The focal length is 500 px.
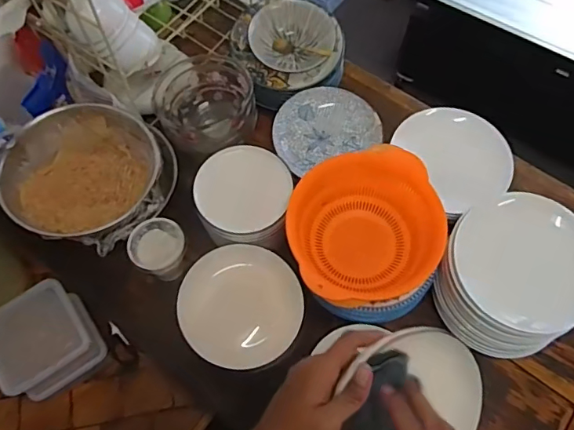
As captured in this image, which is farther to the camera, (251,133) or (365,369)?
(251,133)

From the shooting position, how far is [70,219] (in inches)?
31.30

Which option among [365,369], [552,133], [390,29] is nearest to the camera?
[365,369]

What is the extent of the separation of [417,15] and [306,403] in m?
1.547

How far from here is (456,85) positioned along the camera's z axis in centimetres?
172.1

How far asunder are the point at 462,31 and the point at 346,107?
36.06 inches

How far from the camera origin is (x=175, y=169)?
0.889m

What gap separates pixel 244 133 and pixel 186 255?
0.245m

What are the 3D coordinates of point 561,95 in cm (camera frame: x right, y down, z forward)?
(84.1, -36.7, 152.2)

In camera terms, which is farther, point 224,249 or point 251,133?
point 251,133

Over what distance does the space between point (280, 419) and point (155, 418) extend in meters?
0.491

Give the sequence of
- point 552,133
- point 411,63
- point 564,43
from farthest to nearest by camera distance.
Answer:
point 411,63 > point 552,133 > point 564,43

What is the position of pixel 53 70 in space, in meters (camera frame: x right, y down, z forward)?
(-0.403, -0.250, 0.858)

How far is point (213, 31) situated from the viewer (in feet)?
3.718

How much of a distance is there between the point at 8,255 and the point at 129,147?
1.128ft

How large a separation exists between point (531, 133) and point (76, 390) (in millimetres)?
1519

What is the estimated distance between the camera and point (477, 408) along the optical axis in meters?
0.542

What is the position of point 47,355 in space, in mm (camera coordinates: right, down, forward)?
(-375, 219, 777)

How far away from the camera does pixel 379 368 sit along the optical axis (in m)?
0.468

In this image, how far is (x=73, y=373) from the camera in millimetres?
833

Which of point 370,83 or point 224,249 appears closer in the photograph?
point 224,249

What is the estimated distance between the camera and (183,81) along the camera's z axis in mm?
930

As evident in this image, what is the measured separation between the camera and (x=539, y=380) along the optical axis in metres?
0.807
